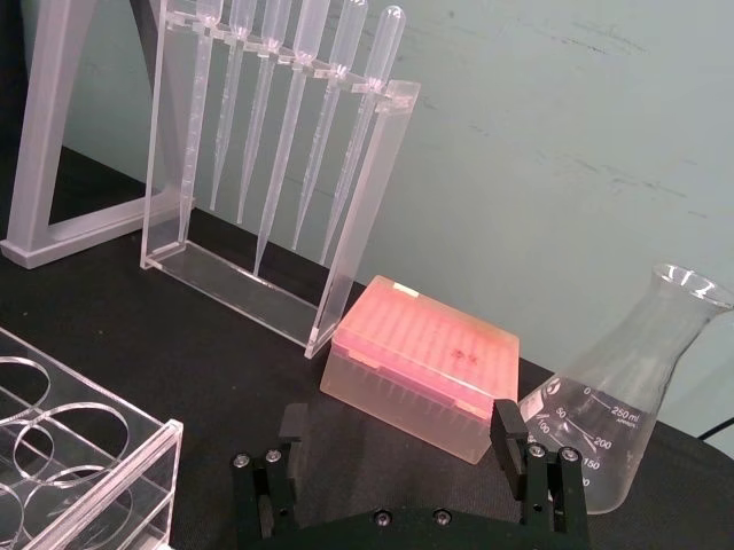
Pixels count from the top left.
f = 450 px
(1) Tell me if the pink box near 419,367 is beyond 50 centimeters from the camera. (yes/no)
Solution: No.
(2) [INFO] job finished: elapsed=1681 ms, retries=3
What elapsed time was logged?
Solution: 1681 ms
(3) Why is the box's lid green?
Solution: It isn't green; it's pink.
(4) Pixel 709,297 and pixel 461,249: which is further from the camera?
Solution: Pixel 461,249, I'd say.
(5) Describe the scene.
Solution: Lab items sit on a black surface in front of a pale grey-green wall. A clear rack holds a row of plastic droppers, with a box with a pink lid and a glass conical flask to its right. A clear rack with round holes is at the lower left, and black gripper fingers show at the bottom.
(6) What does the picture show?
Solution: It shows lab equipment on a black surface, including a rack of droppers, a pink-lidded box and a glass flask, seen from above a black gripper.
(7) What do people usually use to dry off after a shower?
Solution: A towel
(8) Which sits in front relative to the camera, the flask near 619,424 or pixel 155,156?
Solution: The flask near 619,424 is the nearer one.
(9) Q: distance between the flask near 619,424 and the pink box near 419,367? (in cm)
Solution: They're about 11.7 centimeters apart.
